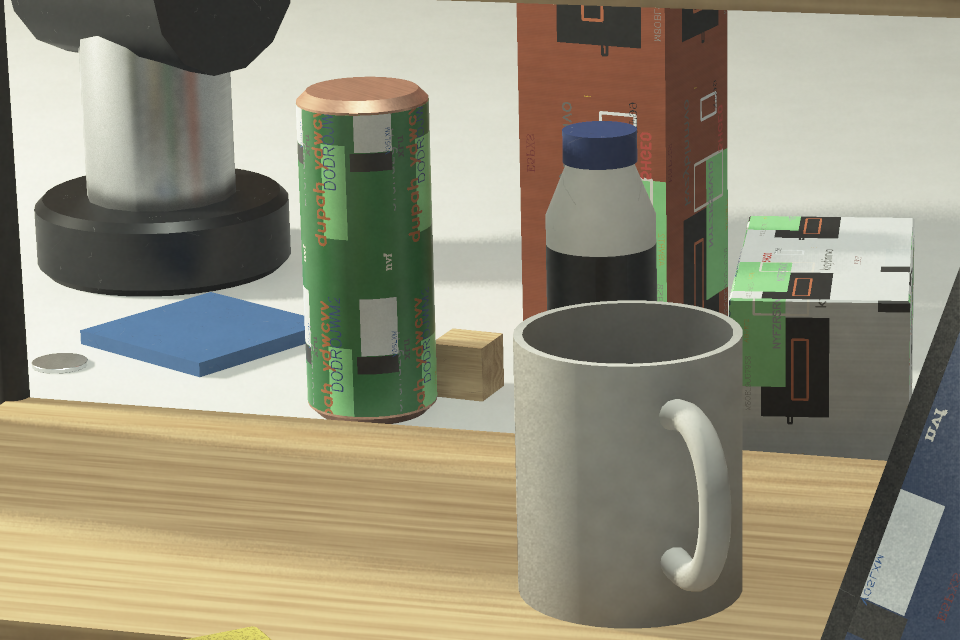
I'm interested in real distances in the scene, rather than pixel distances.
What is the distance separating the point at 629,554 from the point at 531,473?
0.138 feet

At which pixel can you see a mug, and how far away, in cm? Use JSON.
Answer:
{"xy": [629, 463], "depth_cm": 102.5}

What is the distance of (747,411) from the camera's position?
1.216 m

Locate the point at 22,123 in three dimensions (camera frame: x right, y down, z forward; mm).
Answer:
(-261, -112, 1843)

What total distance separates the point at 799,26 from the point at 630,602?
1068 mm

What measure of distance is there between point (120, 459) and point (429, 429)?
119mm

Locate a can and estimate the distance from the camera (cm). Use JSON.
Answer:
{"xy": [367, 249], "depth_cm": 127.6}

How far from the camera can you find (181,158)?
58.95 inches

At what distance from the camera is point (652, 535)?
1.032 metres

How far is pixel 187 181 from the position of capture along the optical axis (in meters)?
1.502

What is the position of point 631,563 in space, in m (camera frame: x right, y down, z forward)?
(0.049, 0.078, 1.034)

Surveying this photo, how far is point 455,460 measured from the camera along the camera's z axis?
1.205 meters

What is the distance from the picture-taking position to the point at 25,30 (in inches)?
82.87

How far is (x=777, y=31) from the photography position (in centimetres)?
204.4

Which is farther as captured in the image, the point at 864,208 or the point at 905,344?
the point at 864,208

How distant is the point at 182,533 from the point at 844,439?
256 millimetres

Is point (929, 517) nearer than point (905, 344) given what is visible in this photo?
Yes

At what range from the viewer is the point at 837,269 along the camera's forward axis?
4.065ft

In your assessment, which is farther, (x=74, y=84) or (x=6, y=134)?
(x=74, y=84)
